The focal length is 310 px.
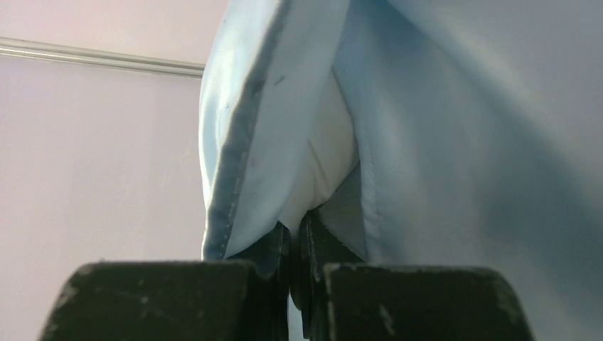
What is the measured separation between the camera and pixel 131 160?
2.455ft

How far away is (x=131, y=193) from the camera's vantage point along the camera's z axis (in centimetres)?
73.2

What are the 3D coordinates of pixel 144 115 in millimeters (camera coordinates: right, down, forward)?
(-397, -144, 782)

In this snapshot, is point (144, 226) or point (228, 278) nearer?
point (228, 278)

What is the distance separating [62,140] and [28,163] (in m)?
0.082

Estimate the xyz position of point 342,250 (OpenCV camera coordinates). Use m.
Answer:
(0.012, 0.022, 0.086)

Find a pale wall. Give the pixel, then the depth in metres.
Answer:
(92,142), 0.731 metres

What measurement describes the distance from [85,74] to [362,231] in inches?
34.80

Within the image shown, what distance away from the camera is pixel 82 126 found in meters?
0.733

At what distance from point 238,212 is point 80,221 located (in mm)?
767

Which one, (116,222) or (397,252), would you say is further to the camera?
(116,222)

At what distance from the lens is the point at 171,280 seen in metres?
0.033

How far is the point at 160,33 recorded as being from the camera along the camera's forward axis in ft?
2.334

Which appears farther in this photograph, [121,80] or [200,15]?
[121,80]

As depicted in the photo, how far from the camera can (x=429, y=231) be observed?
0.148m

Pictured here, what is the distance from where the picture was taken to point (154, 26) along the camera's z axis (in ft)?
2.256

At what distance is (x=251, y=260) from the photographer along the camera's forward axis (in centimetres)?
7.9

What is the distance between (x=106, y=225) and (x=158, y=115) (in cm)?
29.5
